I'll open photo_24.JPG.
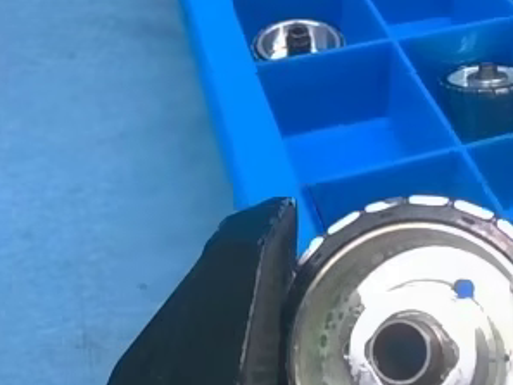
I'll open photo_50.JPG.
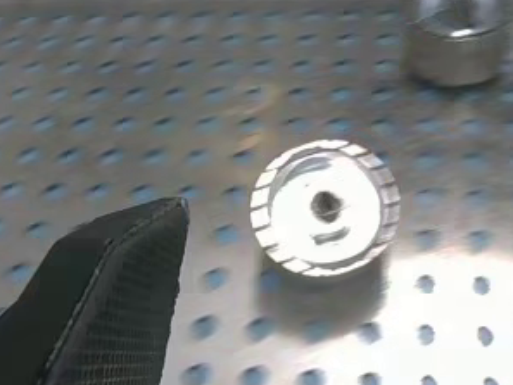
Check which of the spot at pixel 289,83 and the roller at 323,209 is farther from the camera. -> the spot at pixel 289,83
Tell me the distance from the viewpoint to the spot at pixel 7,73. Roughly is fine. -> 268 mm
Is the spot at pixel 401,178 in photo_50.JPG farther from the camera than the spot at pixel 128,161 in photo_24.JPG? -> no
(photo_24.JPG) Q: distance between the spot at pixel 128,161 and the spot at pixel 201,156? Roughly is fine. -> 27 mm
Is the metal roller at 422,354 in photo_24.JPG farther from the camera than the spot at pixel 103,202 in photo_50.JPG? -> no
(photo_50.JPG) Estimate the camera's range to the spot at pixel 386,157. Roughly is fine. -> 212 mm
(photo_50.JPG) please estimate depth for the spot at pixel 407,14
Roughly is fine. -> 229 mm
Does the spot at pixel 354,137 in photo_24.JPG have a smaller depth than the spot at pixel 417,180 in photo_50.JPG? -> no
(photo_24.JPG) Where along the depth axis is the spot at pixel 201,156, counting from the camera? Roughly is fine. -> 255 mm
